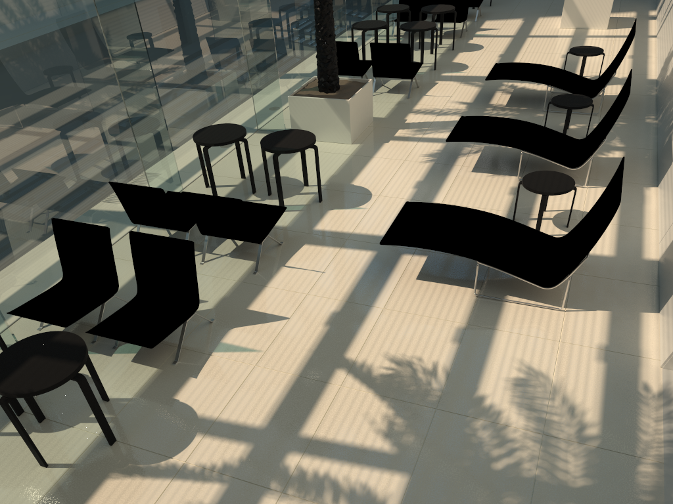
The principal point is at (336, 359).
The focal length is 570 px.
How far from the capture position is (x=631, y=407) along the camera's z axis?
4461mm

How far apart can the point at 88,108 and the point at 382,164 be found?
3.85m

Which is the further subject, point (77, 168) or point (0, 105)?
point (77, 168)

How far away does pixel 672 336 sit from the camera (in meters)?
4.75

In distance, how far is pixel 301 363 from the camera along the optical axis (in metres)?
5.08

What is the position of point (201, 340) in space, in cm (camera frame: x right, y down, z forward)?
(-128, -17, 541)

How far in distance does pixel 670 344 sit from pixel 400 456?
97.6 inches

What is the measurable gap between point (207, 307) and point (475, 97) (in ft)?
22.4

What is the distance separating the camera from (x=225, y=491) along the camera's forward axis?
4.11 meters

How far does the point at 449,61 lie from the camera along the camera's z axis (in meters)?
11.6

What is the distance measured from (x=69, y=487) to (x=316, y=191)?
492cm

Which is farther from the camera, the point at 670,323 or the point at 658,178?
the point at 658,178

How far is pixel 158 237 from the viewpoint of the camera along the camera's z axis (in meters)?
5.18

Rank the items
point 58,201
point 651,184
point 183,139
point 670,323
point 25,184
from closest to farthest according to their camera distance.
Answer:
point 670,323 → point 25,184 → point 58,201 → point 651,184 → point 183,139

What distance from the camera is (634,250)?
6.08m

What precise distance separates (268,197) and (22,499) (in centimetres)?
484

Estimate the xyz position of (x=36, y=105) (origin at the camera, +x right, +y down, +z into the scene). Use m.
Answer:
(-2.90, -2.45, 5.54)

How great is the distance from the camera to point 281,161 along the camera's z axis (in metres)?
8.41

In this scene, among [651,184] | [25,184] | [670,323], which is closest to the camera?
[670,323]

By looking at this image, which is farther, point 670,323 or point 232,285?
point 232,285

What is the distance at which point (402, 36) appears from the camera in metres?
13.3

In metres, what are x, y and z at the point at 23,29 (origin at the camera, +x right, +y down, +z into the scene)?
(-2.87, -3.01, 5.25)

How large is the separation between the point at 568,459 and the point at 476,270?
249 centimetres
